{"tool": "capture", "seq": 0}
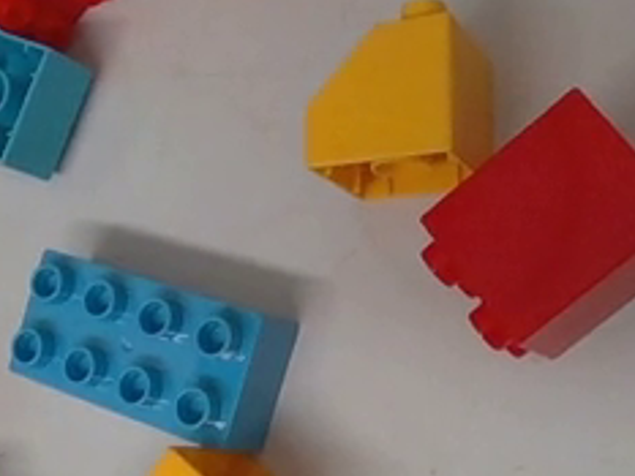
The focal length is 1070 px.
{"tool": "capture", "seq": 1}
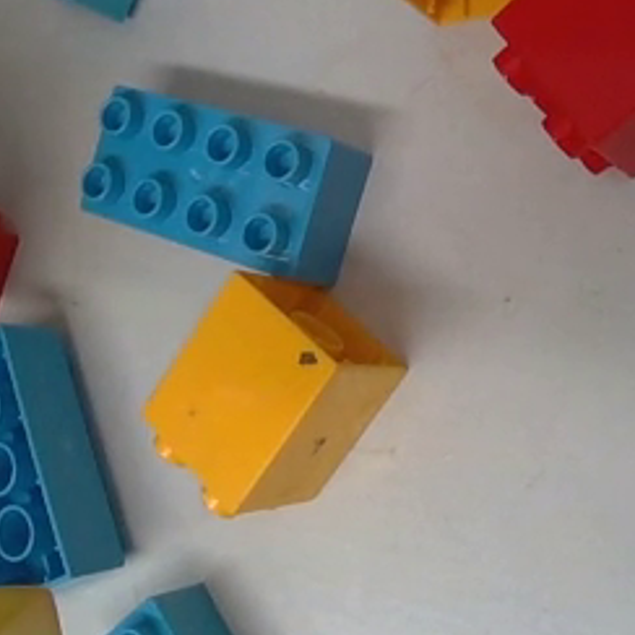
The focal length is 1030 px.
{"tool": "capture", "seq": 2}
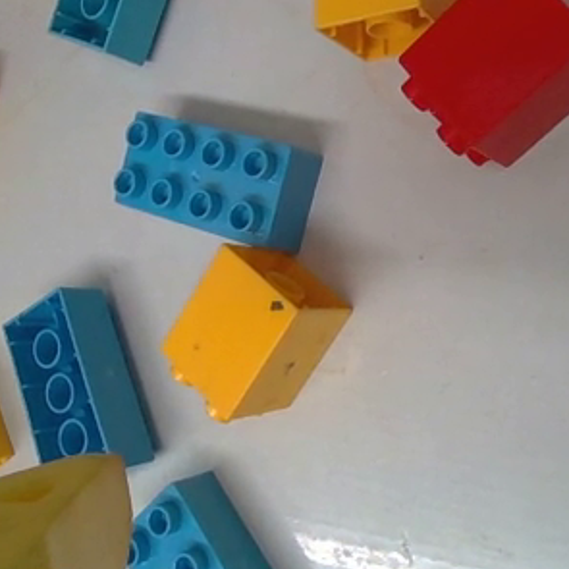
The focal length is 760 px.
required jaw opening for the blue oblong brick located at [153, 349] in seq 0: 0.030 m
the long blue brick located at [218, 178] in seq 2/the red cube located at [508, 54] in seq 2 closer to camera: the red cube
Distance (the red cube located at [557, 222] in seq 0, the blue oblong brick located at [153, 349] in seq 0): 0.097 m
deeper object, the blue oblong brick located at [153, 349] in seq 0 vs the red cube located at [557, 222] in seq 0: the blue oblong brick
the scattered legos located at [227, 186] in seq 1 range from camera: 0.226 m
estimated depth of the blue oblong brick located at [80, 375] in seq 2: 0.253 m
